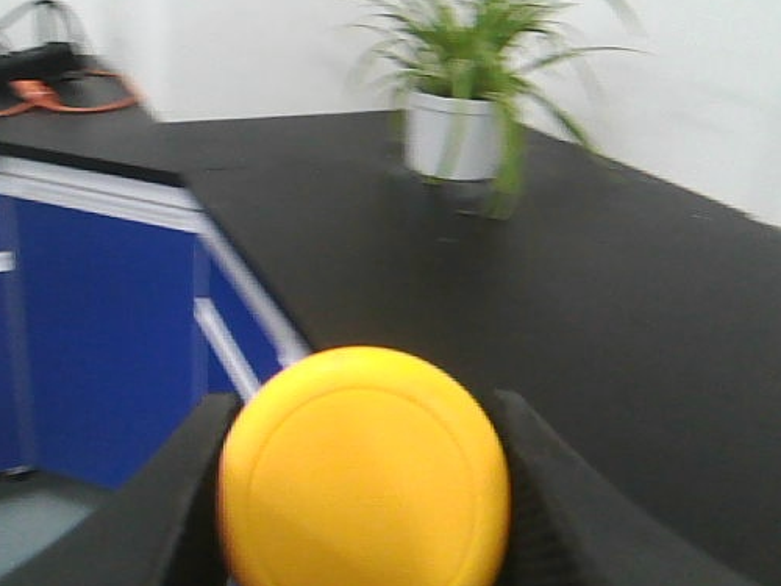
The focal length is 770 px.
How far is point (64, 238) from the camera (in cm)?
133.6
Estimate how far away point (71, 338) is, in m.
1.424
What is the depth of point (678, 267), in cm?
97.2
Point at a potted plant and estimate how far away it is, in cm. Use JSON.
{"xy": [469, 57], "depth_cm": 115.6}
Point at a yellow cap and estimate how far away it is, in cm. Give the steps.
Position in the image: (364, 505)
Edge pixels: (219, 501), (508, 501)
Size in the image = 508 - 219 = 289 px
Physical size ~ 3.5 cm
Depth = focal length * physical size / size in the image = 770 * 3.5 / 289 = 9.3 cm
